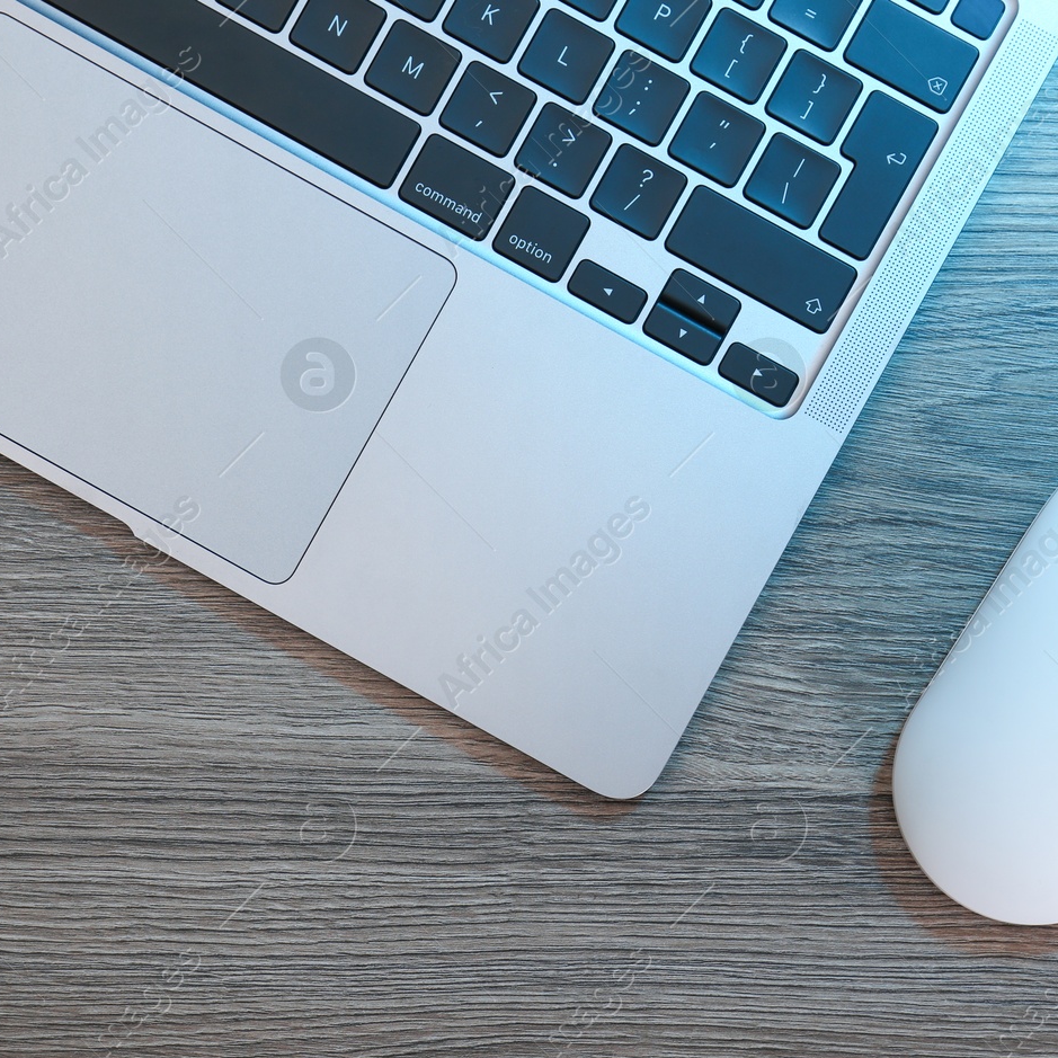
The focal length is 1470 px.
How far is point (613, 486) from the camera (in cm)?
33.0
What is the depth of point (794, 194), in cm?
32.6
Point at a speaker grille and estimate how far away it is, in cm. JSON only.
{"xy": [931, 229], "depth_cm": 33.1}
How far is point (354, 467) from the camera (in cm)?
33.4
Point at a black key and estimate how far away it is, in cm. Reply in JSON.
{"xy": [761, 258], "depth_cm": 32.5}
